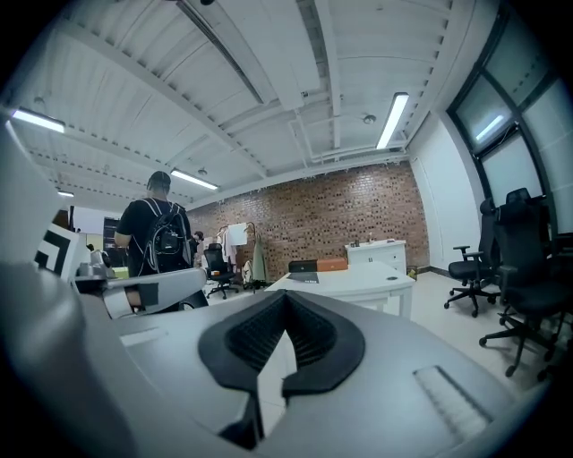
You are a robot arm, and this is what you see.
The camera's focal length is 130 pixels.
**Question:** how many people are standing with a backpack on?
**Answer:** there's one person wearing a backpack.

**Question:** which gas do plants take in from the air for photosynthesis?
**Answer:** carbon dioxide

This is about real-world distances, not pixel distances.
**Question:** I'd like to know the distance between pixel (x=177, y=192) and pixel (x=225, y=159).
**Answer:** About 7.9 ft

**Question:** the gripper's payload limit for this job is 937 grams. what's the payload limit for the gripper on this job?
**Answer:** 937 grams

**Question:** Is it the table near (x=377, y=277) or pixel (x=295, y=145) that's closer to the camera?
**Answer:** The table near (x=377, y=277)

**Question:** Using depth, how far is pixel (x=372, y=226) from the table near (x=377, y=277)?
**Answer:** About 7.0 ft

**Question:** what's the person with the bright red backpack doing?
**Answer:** the backpack is actually black, and the person is standing facing away from the camera.

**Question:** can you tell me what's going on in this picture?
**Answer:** it's a wide fisheye view of an office-like room with a brick wall, white furniture, black office chairs and a person standing on the left, with a gripper in the foreground.

